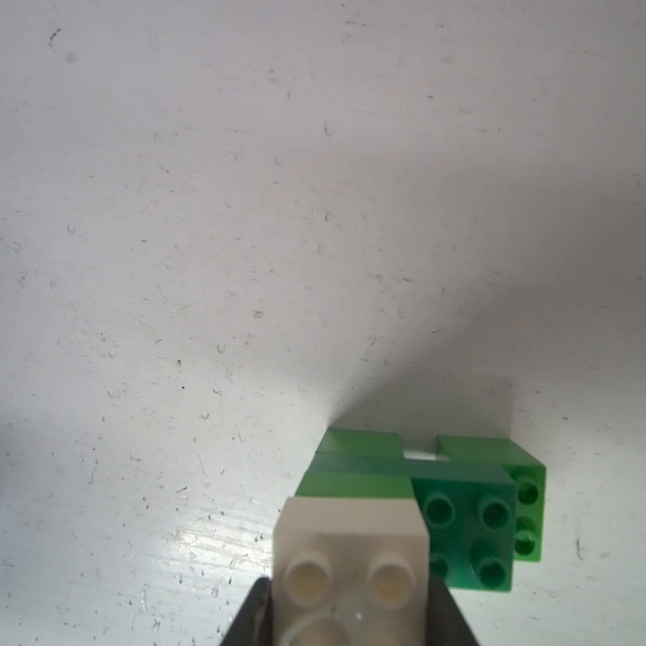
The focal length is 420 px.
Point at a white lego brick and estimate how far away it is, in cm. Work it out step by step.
Location: (349, 547)
Edge pixels: (272, 593), (426, 597)
Span in the image = √((426 - 272)² + (597 - 593)²) = 154 px
Real span ≈ 3.1 cm
Depth = focal length × real span / span in the image = 420 × 3.1 / 154 = 8.5 cm
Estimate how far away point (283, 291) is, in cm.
18.2
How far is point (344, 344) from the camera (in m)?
0.18
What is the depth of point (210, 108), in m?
0.18
